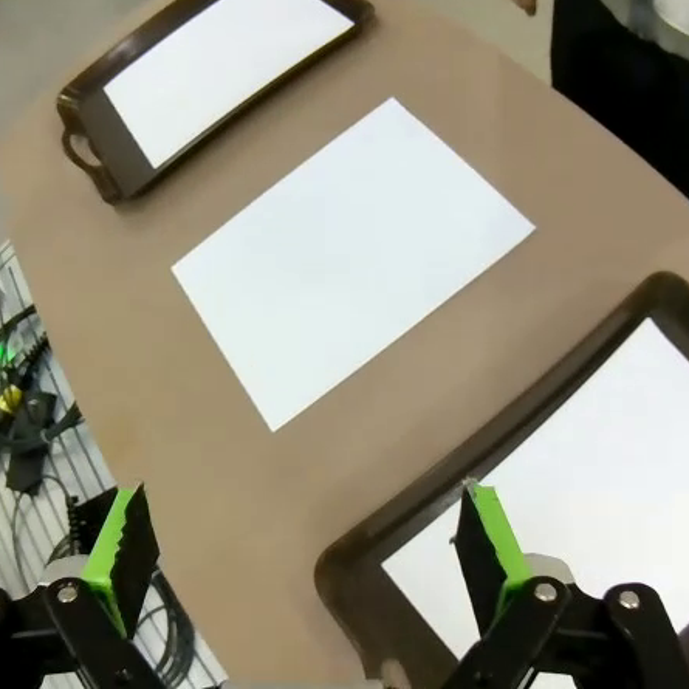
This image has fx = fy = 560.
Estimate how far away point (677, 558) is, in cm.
34.2
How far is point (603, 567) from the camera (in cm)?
36.1
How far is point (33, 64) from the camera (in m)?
2.429
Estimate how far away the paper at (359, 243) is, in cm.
53.8
